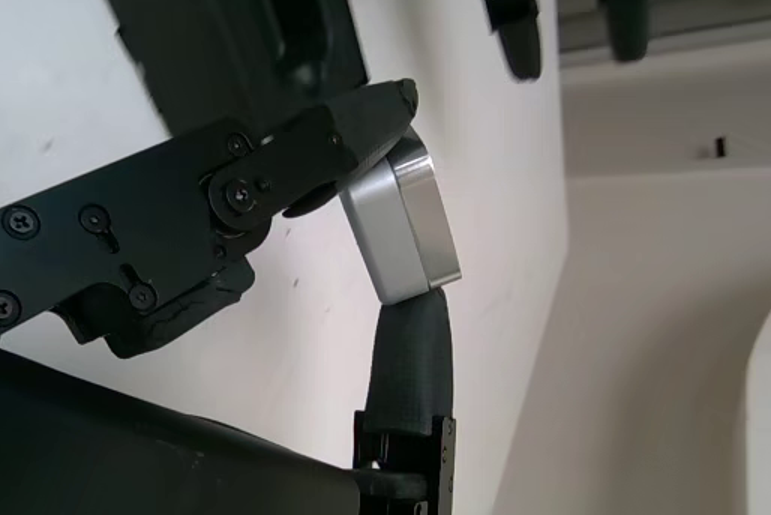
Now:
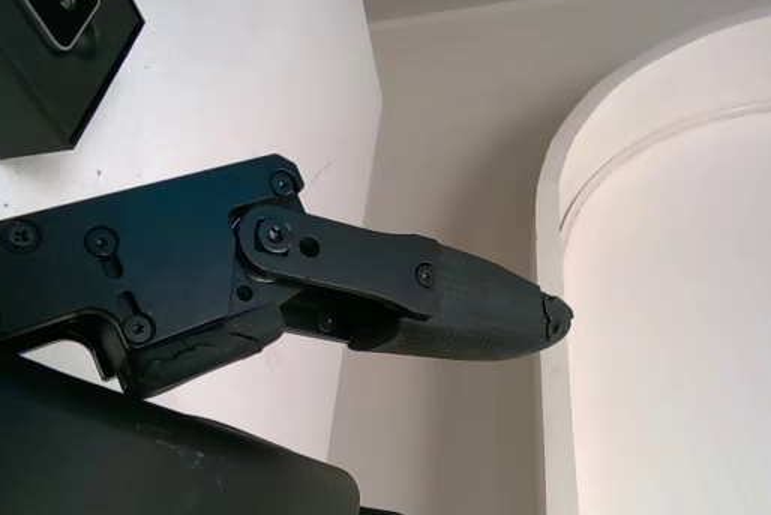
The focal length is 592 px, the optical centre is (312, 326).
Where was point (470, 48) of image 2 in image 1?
[669, 210]
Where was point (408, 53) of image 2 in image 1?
[598, 208]
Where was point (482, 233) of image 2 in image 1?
[671, 404]
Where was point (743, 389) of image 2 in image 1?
out of view
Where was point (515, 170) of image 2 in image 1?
[718, 341]
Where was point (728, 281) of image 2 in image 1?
out of view
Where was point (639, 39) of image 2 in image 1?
out of view
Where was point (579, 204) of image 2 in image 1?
out of view
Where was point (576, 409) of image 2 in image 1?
out of view
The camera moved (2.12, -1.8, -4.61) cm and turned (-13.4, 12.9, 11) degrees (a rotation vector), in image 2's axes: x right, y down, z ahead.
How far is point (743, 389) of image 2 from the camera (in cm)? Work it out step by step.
Match in image 1: out of view, so can't triangulate
Depth by eye ≈ 62.0 cm
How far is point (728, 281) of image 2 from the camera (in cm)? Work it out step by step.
Match in image 1: out of view, so can't triangulate
Depth by eye ≈ 68.0 cm
